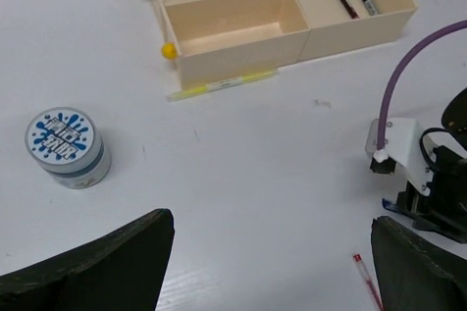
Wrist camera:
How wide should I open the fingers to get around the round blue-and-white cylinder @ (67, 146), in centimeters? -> roughly 6.2 centimeters
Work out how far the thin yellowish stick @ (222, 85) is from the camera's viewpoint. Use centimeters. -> roughly 50.2 centimeters
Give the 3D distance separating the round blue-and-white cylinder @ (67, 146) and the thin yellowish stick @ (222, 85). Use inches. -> roughly 8.1 inches
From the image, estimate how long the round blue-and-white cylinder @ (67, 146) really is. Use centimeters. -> roughly 9.0 centimeters
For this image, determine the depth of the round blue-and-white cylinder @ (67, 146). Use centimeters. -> roughly 36.9 centimeters
